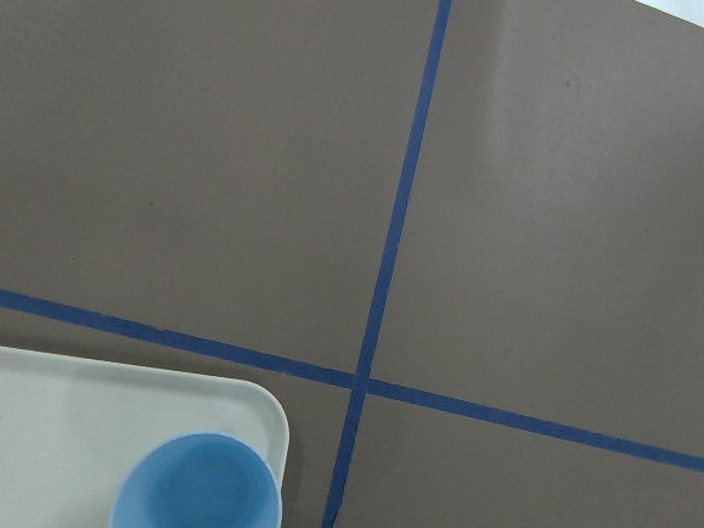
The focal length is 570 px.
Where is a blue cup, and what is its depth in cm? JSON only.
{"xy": [203, 490], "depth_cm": 33.1}
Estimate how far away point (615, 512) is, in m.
0.396
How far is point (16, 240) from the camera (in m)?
0.348
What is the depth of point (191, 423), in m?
0.342
